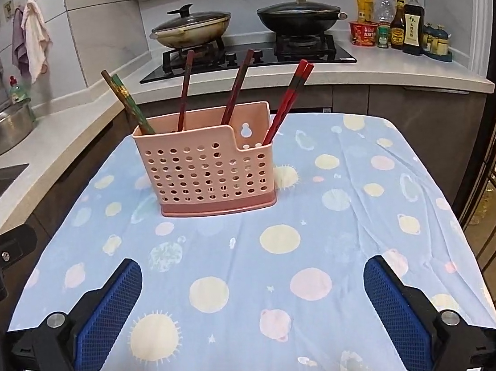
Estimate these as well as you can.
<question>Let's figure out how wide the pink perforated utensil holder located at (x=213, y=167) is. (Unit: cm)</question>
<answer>17.7</answer>
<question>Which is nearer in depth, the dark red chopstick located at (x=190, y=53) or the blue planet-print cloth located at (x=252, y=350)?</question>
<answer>blue planet-print cloth</answer>
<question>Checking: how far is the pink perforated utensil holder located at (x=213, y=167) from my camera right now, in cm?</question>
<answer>36.6</answer>
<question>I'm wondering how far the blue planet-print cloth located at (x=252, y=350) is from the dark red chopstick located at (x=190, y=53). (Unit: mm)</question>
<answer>380</answer>
